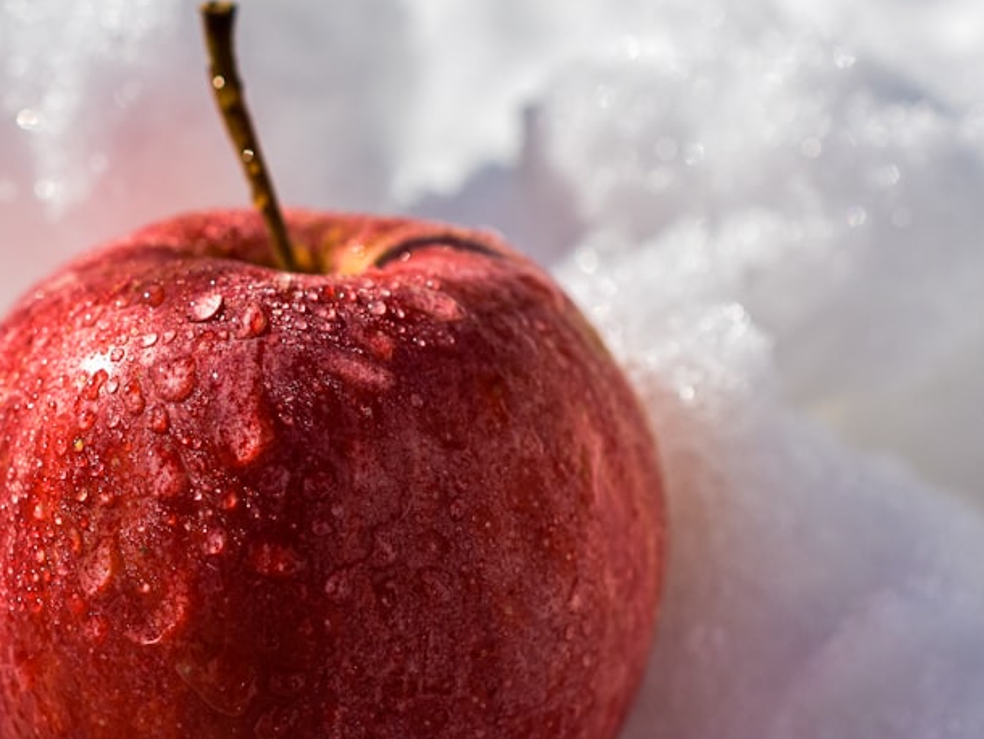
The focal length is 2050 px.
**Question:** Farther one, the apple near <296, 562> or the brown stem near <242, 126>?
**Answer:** the brown stem

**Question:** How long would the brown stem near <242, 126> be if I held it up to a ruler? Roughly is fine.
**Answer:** 3 cm

